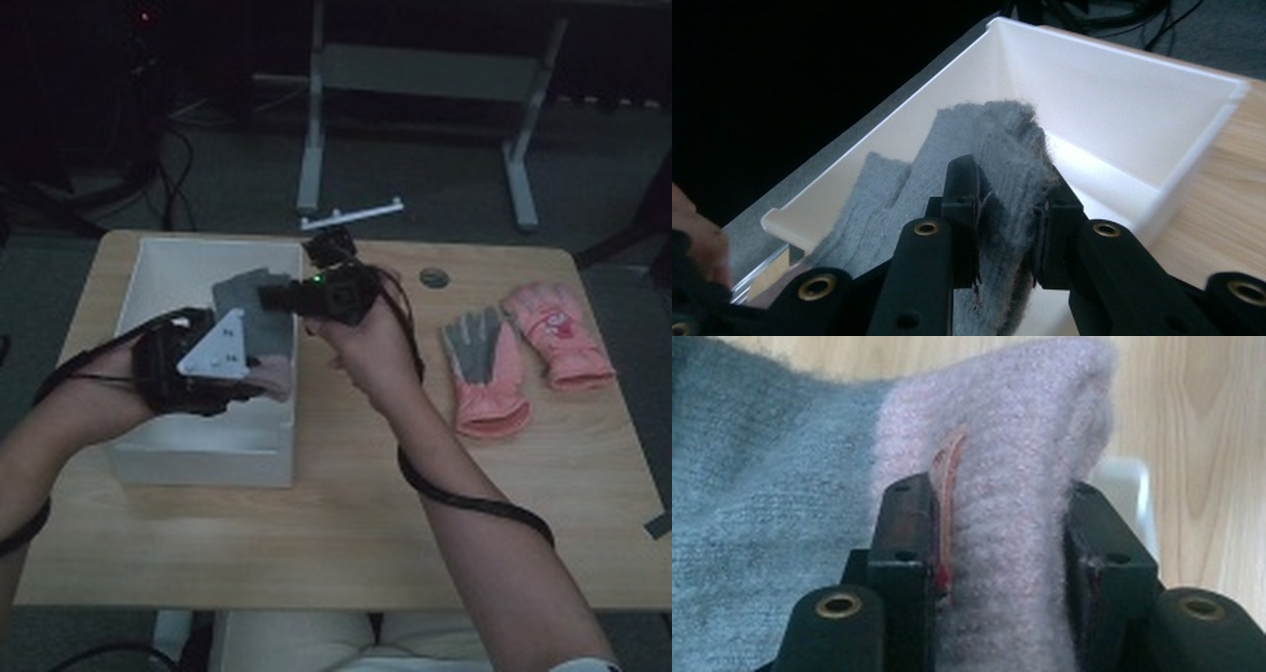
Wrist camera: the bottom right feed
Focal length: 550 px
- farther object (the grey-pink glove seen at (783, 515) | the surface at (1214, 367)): The surface at (1214, 367).
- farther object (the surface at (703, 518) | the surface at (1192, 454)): The surface at (1192, 454).
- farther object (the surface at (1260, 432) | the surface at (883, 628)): The surface at (1260, 432).
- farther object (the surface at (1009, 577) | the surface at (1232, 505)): The surface at (1232, 505).
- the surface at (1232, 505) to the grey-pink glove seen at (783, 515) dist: 23.6 centimetres.
